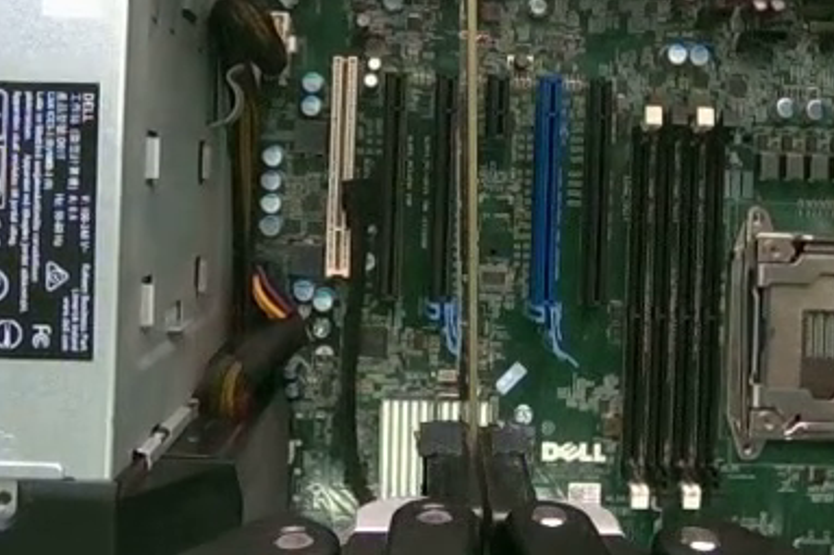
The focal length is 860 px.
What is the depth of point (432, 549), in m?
0.098
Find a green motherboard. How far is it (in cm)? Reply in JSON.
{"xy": [695, 101], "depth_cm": 35.1}
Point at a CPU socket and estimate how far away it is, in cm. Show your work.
Pixel: (822, 303)
Edge pixels: (820, 236), (820, 440)
Apparent size = 440 - 236 = 204 px
Real size: about 8.3 cm
Depth = focal length * real size / apparent size = 860 * 8.3 / 204 = 35.0 cm
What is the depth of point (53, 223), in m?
0.199
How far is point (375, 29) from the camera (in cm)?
34.8
